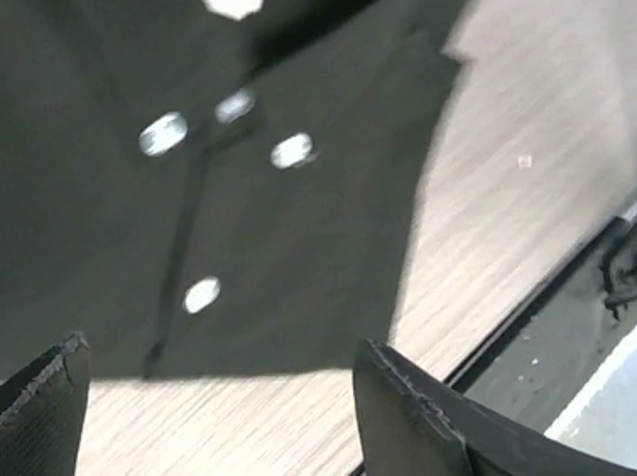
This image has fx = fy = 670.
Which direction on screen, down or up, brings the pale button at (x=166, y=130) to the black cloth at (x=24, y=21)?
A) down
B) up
B
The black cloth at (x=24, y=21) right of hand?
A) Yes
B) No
B
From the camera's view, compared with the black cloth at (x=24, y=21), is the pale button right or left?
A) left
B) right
B
